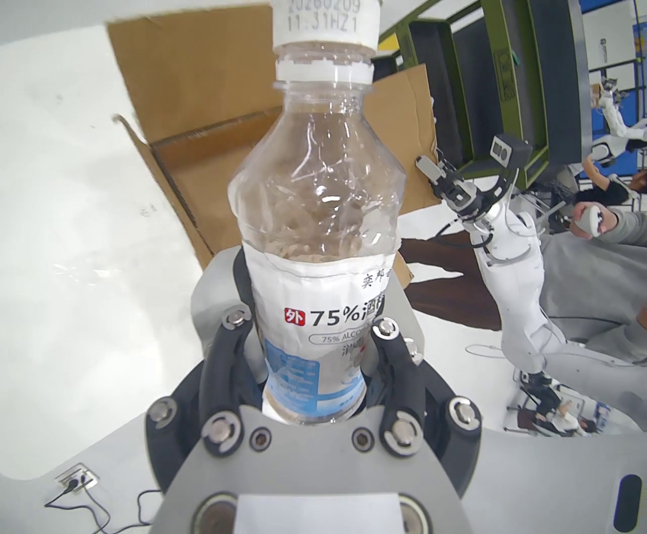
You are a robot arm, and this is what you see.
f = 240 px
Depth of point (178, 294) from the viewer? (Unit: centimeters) 43.3 centimeters
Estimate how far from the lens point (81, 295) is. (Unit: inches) 14.0 inches
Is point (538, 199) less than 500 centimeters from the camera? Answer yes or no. yes
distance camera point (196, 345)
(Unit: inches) 18.1 inches
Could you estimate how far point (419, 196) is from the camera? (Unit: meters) 0.447 meters
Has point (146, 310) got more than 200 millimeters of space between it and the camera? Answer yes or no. yes
